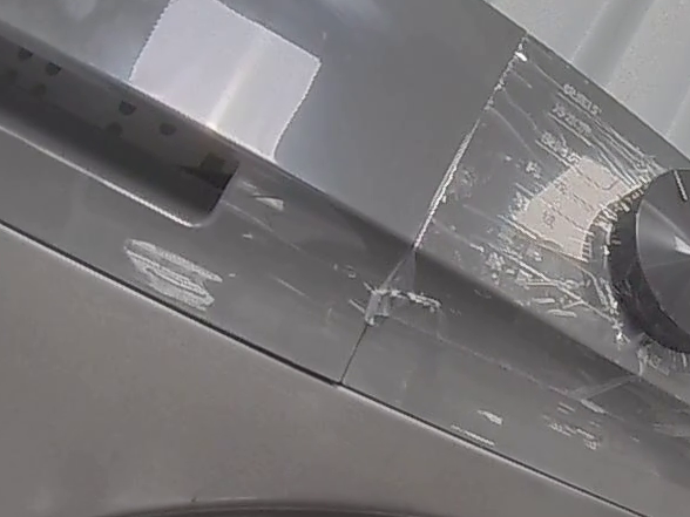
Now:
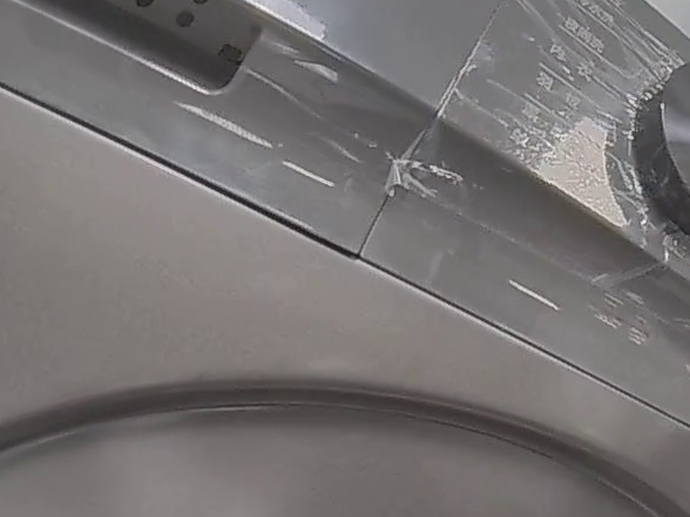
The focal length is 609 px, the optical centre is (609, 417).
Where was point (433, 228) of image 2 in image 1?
[412, 352]
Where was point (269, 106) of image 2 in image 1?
[248, 239]
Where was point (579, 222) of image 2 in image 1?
[554, 341]
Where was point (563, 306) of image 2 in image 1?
[541, 420]
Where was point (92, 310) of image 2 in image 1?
[85, 437]
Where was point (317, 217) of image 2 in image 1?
[299, 347]
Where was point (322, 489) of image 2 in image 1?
out of view
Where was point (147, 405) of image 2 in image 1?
out of view
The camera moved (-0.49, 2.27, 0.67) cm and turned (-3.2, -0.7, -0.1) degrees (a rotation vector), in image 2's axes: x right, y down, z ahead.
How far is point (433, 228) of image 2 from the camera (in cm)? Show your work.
Same point in image 1: (412, 352)
Lens distortion: too large to triangulate
Estimated depth: about 15.1 cm
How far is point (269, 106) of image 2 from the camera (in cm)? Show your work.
Same point in image 1: (248, 239)
Lens distortion: too large to triangulate
Estimated depth: about 12.4 cm
